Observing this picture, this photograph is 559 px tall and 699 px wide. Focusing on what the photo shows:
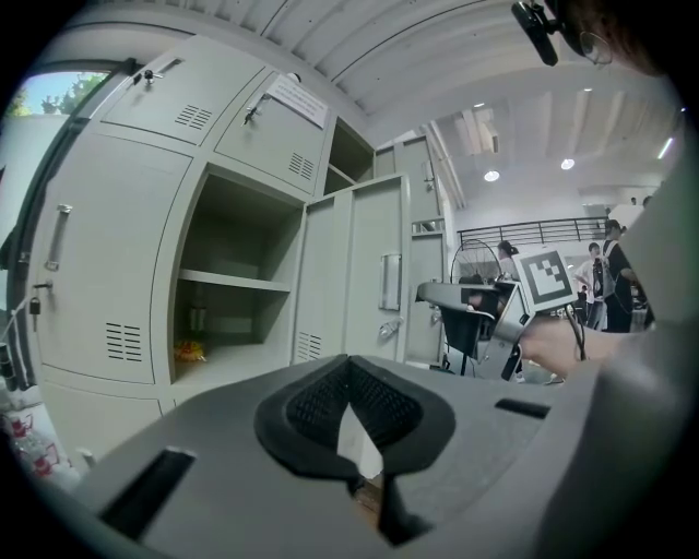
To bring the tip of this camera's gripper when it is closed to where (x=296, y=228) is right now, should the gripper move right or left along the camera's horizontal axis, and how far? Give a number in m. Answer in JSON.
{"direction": "left", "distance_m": 0.148}

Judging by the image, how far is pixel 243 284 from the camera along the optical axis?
31.1cm

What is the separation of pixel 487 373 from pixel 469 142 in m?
5.45

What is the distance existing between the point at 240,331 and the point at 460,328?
0.73 m

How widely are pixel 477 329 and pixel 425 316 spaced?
0.31m

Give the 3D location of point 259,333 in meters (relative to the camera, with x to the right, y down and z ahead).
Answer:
(-0.325, 0.213, 0.559)

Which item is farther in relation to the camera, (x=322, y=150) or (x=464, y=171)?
(x=464, y=171)

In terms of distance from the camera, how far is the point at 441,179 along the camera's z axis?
428.2 centimetres

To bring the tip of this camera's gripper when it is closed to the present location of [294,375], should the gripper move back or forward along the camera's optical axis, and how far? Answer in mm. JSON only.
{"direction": "back", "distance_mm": 32}

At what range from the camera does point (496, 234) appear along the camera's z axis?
4545 millimetres

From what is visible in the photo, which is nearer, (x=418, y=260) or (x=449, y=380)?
(x=449, y=380)

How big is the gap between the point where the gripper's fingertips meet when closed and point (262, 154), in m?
0.45

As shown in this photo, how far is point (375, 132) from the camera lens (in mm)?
1248

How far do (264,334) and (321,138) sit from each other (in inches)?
27.01

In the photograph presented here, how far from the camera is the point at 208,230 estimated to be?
1.599 feet

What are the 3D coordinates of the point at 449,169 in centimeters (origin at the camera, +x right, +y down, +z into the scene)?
(302.1, -314.6, 387.4)

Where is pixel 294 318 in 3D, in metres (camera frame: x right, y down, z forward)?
(-0.125, 0.100, 0.381)

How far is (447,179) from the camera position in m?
4.25

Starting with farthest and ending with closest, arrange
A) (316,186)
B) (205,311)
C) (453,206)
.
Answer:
1. (453,206)
2. (205,311)
3. (316,186)

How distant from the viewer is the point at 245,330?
61.0cm

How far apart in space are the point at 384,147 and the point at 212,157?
2.279 ft

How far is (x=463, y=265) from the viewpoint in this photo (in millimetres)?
5004

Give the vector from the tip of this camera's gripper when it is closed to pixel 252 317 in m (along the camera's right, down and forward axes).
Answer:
(-0.394, 0.114, 0.510)

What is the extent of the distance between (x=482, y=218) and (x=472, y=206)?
1.969 feet

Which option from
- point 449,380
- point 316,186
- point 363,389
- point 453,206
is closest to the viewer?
point 449,380

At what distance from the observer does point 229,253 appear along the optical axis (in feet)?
1.81
